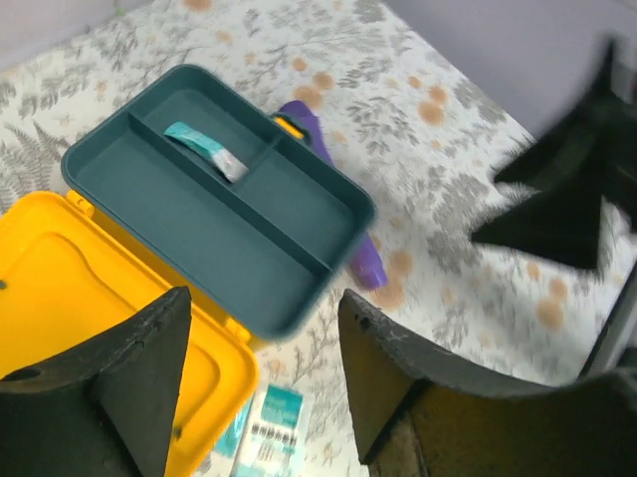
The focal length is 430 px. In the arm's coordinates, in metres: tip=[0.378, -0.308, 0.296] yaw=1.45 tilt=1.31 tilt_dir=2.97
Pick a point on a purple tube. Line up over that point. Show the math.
Purple tube: at (366, 263)
Going straight down, the gripper lands at: (210, 371)
Gap right in the picture ≈ 0.164 m
Gap up in the picture ≈ 0.126 m
Picture right, in the arm's axes = (cos(yaw), sin(yaw)) = (cos(1.45), sin(1.45)) = (0.121, 0.993)
Picture up, in the arm's axes = (-sin(yaw), cos(yaw)) = (-0.993, 0.121)
Move = gap right × picture right + gap up × picture up = 0.164 × (0.121, 0.993) + 0.126 × (-0.993, 0.121) = (-0.105, 0.178) m
Target = tip + move = (0.378, -0.308) + (-0.105, 0.178) = (0.273, -0.130) m
Length of the move = √((-0.105)² + 0.178²) = 0.207 m
Lined up before moving (within 0.02 m)? 0.207 ≥ 0.02, so no
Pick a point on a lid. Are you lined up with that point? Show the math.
Lid: at (47, 282)
Going straight down, the gripper lands at: (210, 371)
Gap right in the picture ≈ -0.125 m
Gap up in the picture ≈ 0.059 m
Picture right, in the arm's axes = (cos(yaw), sin(yaw)) = (cos(1.45), sin(1.45)) = (0.121, 0.993)
Picture up, in the arm's axes = (-sin(yaw), cos(yaw)) = (-0.993, 0.121)
Move = gap right × picture right + gap up × picture up = -0.125 × (0.121, 0.993) + 0.059 × (-0.993, 0.121) = (-0.074, -0.117) m
Target = tip + move = (0.378, -0.308) + (-0.074, -0.117) = (0.304, -0.425) m
Length of the move = √((-0.074)² + (-0.117)²) = 0.138 m
Lined up (within 0.02 m)? 0.138 ≥ 0.02, so no
